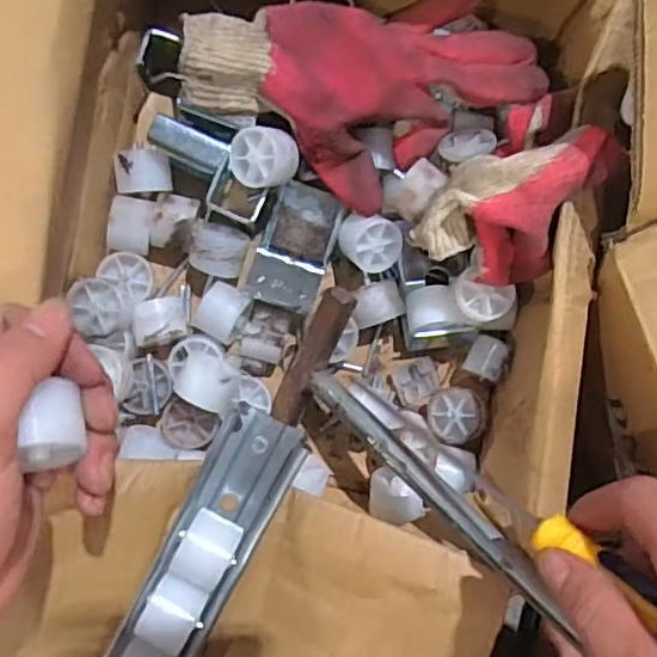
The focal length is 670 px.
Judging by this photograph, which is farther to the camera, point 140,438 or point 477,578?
point 140,438

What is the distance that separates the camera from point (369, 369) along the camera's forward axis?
455mm

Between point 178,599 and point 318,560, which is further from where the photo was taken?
point 318,560

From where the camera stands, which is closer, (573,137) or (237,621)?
(573,137)

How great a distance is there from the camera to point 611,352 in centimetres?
36.9

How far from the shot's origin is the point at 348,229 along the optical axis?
0.430 m

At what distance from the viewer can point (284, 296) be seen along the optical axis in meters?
0.422

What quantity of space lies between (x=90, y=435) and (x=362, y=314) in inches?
8.19

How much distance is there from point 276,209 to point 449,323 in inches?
5.20

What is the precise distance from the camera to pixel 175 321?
16.46 inches

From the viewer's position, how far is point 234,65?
38.6 centimetres

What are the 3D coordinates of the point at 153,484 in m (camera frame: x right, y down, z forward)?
(-0.093, 0.082, 0.356)

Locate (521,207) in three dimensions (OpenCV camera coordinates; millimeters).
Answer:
(95, -60, 335)

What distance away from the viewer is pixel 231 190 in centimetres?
45.2

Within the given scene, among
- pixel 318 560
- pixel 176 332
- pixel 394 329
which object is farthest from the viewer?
pixel 394 329

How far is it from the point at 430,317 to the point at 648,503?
198 mm

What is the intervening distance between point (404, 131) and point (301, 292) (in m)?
0.117

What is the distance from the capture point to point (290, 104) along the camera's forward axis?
1.279 feet

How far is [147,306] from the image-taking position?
413 millimetres

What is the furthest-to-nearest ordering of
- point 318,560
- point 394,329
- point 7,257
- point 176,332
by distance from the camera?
1. point 394,329
2. point 176,332
3. point 318,560
4. point 7,257

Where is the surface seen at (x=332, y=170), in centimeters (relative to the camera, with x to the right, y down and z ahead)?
(0.3, -9.9, 42.3)

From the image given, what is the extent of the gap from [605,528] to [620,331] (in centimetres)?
11.7

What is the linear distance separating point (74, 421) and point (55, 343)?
0.104 ft
